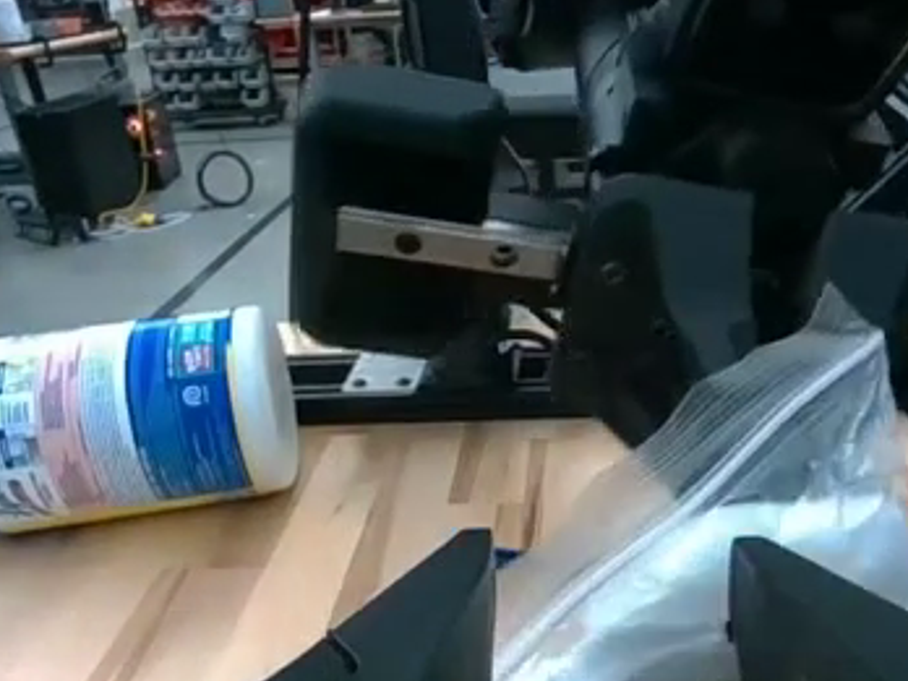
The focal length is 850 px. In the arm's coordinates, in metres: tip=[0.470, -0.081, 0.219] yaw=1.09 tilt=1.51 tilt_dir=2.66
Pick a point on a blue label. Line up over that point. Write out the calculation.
Blue label: at (178, 348)
Where the gripper would land: (612, 652)
Gap right in the picture ≈ -0.198 m
Gap up in the picture ≈ 0.326 m
Picture right, in the arm's axes = (cos(yaw), sin(yaw)) = (cos(1.09), sin(1.09)) = (0.462, 0.887)
Picture up, in the arm's axes = (-sin(yaw), cos(yaw)) = (-0.887, 0.462)
Move = gap right · picture right + gap up · picture up = -0.198 · (0.462, 0.887) + 0.326 · (-0.887, 0.462) = (-0.381, -0.025) m
Goal = tip + move = (0.470, -0.081) + (-0.381, -0.025) = (0.089, -0.106) m
Length of the move = √((-0.381)² + (-0.025)²) = 0.382 m
Lined up before moving (within 0.02 m)? 0.382 ≥ 0.02, so no
